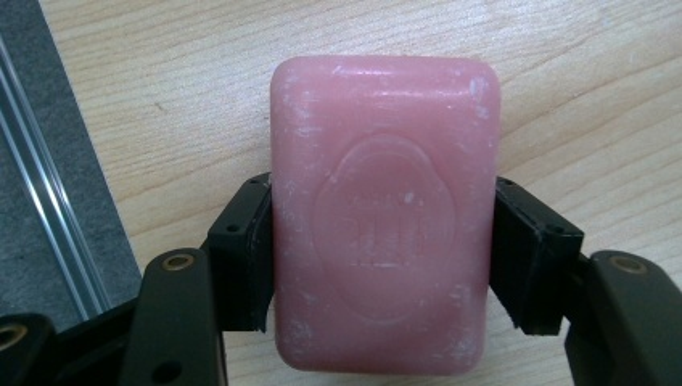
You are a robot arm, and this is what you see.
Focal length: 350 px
What is the range offset of the bench at column 579, row 97 behind the spot at pixel column 459, row 353 (inches)? Digits only.
0.9
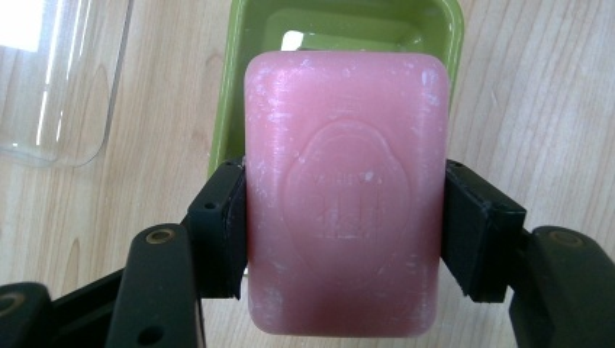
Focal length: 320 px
What is the range offset of the spot at pixel column 164, row 41 behind the spot at pixel column 374, row 206 (inches)? Digits only.
3.5
